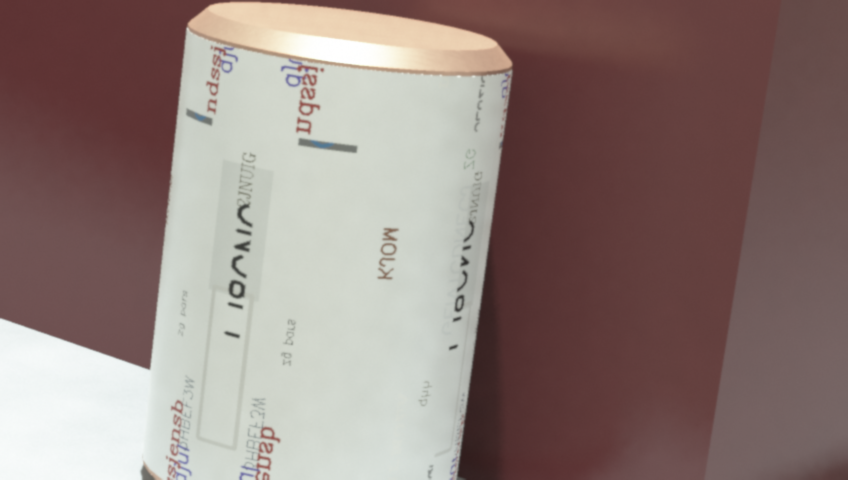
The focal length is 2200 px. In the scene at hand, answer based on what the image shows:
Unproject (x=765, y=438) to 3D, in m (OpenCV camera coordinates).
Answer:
(0.081, 0.047, 0.524)

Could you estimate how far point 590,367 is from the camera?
51.7cm

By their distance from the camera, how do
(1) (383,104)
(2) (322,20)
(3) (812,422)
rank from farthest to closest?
(3) (812,422)
(2) (322,20)
(1) (383,104)

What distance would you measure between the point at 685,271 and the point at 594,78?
1.96 inches

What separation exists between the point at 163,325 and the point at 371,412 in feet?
0.175

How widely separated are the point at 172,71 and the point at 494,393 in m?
0.129

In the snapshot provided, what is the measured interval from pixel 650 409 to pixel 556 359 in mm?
27

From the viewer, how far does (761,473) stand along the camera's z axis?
1.726 feet

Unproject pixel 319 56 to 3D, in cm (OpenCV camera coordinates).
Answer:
(-2.2, -3.9, 46.3)

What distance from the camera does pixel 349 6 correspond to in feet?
1.805

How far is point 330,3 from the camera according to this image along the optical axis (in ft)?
1.817

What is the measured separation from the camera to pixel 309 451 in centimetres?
48.0

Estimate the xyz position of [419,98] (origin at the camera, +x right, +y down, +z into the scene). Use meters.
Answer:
(-0.001, -0.030, 0.468)

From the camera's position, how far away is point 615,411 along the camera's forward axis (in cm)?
51.4

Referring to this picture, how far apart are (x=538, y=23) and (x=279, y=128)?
8.1 cm

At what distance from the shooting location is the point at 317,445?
479 millimetres

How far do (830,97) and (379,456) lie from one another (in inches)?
5.30

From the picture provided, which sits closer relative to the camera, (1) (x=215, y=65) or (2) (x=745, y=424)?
(1) (x=215, y=65)

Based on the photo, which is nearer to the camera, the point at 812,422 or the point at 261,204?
the point at 261,204

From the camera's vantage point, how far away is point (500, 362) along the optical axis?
53.2 centimetres

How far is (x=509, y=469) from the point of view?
0.534 meters

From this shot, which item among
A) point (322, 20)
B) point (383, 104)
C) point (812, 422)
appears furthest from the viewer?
point (812, 422)
